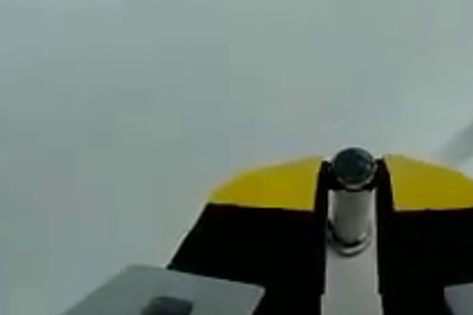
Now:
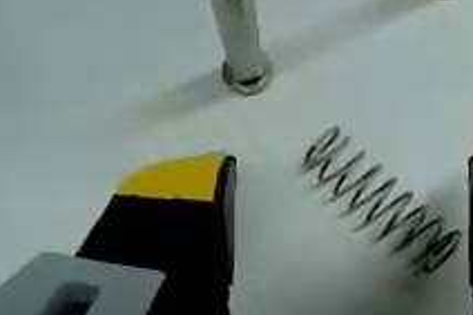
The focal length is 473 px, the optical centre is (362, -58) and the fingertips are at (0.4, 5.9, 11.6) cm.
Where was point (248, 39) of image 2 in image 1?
[359, 217]
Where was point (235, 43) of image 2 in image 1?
[347, 221]
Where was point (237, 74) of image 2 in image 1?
[341, 239]
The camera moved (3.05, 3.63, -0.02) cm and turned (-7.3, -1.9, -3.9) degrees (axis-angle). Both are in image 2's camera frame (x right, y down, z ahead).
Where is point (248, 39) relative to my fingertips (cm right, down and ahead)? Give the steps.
Same point in image 1: (359, 217)
Lens distortion: noticeable, but triangulation still works here
Corrected for the turn = (359, 217) rotated by (7.3, 1.9, 3.9) degrees = (359, 141)
Shift in x = 359 - 248 = 111 px
Pixels from centre = 359 - 362 = -3 px
Depth = (focal length · move right - pixels from centre · move ahead) / shift = (473 · 3.05 - (-3) · (-0.02)) / 111 = (1442.65 - 0.06) / 111 = 1442.59 / 111 = 13.0 cm
Right of the camera = (x - centre x) · depth / focal length = (248 - 362) · 13.0 / 473 = -3.1 cm
Down from the camera = (y - centre y) · depth / focal length = (39 - (-58)) · 13.0 / 473 = 2.7 cm
Offset = (right, down, depth) - fingertips = (-3.1, 2.7, 13.0) - (0.4, 5.9, 11.6) = (-3.5, -3.2, 1.4) cm
Between the fingers? no
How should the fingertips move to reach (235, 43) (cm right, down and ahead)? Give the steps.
Same point in image 1: (347, 221)
Lens distortion: noticeable, but triangulation still works here
Corrected for the turn = (347, 221) rotated by (7.3, 1.9, 3.9) degrees = (347, 144)
Shift in x = 347 - 235 = 112 px
Pixels from centre = 347 - 362 = -15 px
Depth = (focal length · move right - pixels from centre · move ahead) / shift = (473 · 3.05 - (-15) · (-0.02)) / 112 = (1442.65 - 0.3) / 112 = 1442.35 / 112 = 12.9 cm
Right of the camera ≈ -3.6 cm
Down from the camera ≈ 2.9 cm
Offset = (right, down, depth) - fingertips = (-3.6, 2.9, 12.9) - (0.4, 5.9, 11.6) = (-4.0, -3.0, 1.3) cm
Between the fingers? no
